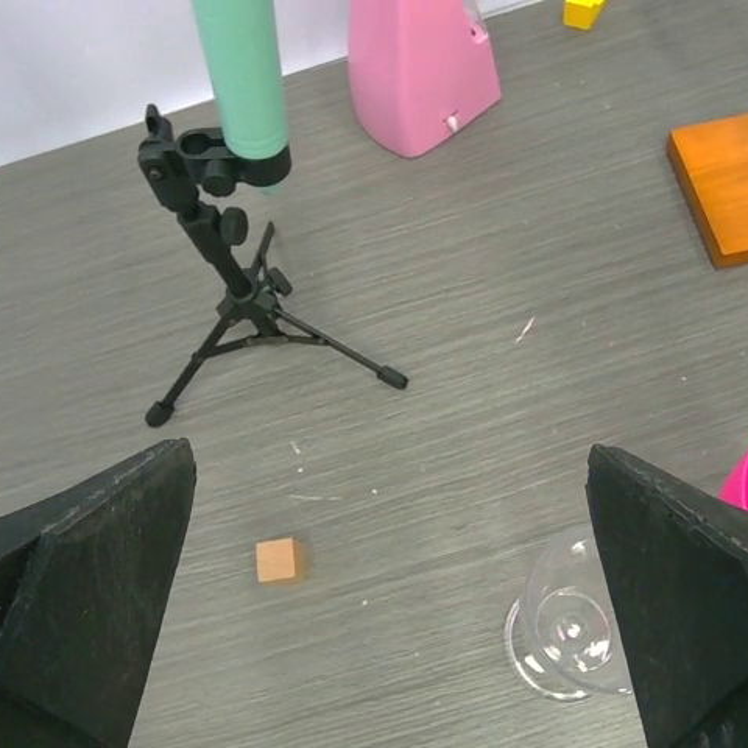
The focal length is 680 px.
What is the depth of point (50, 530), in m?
0.09
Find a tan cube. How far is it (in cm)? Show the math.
Position in the image: (282, 553)
Edges: (256, 561), (306, 561)
Size in pixels = 306 - 256 = 50 px
Physical size ≈ 3.1 cm
Distance = focal length * physical size / size in pixels = 680 * 3.1 / 50 = 42.2 cm
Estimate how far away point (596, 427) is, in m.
0.46
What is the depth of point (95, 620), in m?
0.10
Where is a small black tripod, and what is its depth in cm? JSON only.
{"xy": [192, 159], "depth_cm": 33.1}
